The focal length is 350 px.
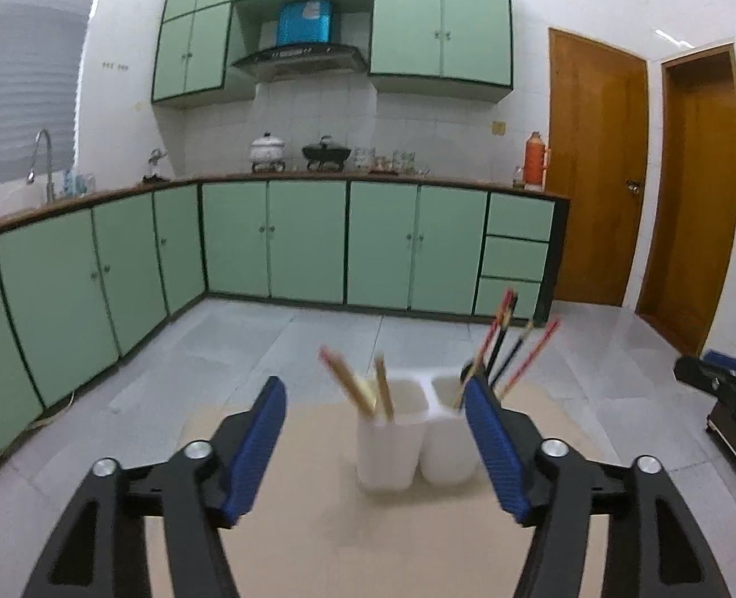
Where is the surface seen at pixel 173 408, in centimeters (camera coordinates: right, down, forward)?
(-75.1, 42.3, 113.3)

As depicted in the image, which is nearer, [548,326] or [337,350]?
[337,350]

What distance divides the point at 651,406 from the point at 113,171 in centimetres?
322.6

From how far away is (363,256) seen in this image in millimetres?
1887

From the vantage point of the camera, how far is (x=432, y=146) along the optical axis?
2.095m

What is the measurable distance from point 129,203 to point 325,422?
58.04 inches

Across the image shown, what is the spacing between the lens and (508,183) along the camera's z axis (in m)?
1.934

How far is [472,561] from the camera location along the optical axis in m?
0.261

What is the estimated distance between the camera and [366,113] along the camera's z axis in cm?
207.1

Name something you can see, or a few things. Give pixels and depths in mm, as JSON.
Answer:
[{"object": "beige table", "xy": [331, 572], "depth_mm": 253}, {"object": "tiled floor", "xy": [241, 341], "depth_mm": 1650}, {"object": "white two-cup utensil holder", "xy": [409, 437], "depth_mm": 318}]

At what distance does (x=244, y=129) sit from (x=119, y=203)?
1300 mm

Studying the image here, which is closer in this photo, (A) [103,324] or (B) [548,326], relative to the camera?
(A) [103,324]

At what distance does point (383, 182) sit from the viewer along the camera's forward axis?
1716 mm

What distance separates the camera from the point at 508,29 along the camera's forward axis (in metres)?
1.355

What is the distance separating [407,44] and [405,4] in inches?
10.76

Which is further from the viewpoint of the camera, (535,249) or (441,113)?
(441,113)

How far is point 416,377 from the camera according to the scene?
36.8 centimetres

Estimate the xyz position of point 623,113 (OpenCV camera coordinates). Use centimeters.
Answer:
(187.8, -135.7, 174.1)
